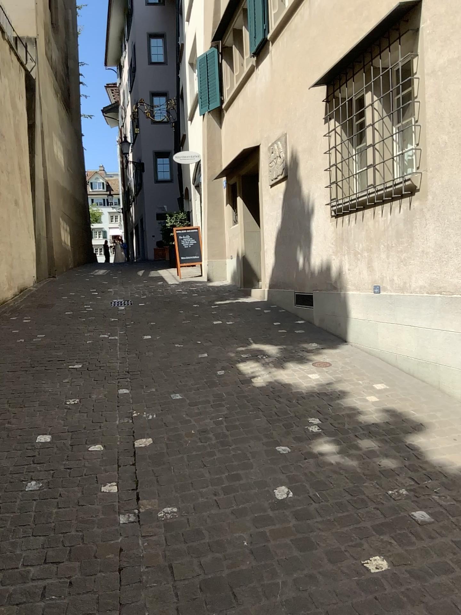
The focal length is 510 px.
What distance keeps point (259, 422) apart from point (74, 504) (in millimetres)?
1399

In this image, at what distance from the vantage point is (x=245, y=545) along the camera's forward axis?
7.55 feet

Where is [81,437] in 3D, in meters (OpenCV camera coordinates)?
(-1.00, 0.88, 3.43)

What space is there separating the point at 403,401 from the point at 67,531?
2499 mm

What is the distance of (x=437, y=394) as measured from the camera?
3.90m

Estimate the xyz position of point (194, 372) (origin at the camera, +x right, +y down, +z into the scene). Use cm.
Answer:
(-34, 62, 475)

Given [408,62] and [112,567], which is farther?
[408,62]

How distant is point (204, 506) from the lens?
2611mm

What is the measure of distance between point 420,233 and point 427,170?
0.50 m

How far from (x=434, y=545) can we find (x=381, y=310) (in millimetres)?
2839

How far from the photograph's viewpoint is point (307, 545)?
228cm

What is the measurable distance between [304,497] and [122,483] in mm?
1011

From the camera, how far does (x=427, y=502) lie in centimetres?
257

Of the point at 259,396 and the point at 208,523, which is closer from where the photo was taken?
the point at 208,523

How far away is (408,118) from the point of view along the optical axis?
445cm

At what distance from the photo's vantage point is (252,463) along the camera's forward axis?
9.94 feet

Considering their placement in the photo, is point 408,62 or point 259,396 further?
point 408,62

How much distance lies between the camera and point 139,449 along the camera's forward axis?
128 inches

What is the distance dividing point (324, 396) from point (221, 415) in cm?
85

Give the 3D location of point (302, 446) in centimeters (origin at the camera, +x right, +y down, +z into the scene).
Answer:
(44, 88, 321)

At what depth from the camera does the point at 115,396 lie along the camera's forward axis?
416cm

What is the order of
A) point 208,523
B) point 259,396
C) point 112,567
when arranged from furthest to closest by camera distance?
point 259,396 > point 208,523 > point 112,567

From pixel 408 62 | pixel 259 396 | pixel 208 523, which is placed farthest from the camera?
pixel 408 62
